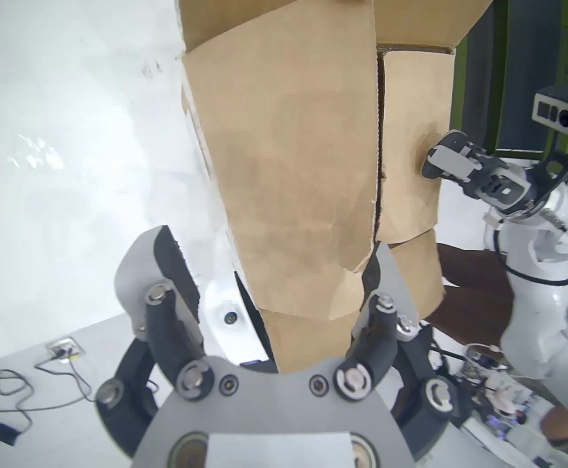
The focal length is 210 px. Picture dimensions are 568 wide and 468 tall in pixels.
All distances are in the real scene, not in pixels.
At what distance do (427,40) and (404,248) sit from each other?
0.791 ft

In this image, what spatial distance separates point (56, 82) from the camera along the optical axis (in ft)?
0.71

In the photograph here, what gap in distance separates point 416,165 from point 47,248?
1.624 ft

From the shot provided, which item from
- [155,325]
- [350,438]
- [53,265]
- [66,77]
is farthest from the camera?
[53,265]

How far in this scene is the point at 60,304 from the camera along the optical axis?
28.9 centimetres

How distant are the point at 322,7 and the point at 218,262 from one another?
345 mm

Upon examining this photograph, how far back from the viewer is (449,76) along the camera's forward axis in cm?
23.5

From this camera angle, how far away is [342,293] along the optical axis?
192 millimetres

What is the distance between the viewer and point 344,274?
0.592ft

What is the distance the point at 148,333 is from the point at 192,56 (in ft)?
0.54

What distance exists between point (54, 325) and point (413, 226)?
1.804 feet

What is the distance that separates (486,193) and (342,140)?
0.21m

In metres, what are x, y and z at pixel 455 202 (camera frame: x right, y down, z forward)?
(1.526, -0.287, 1.723)

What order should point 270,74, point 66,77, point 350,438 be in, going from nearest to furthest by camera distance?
point 350,438
point 270,74
point 66,77

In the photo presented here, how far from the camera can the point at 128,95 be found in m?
0.25

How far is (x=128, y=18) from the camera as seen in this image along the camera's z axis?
223mm

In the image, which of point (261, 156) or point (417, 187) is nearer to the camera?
point (261, 156)

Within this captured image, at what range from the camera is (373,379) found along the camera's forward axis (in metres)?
0.06

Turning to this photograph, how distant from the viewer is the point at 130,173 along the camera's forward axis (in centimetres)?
27.9

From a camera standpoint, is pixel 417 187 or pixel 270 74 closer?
pixel 270 74

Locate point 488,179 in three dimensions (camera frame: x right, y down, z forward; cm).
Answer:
(23.3, -6.2, 21.6)

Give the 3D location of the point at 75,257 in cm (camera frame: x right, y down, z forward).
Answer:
(-28.0, 3.0, 28.1)

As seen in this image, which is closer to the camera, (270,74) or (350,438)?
(350,438)
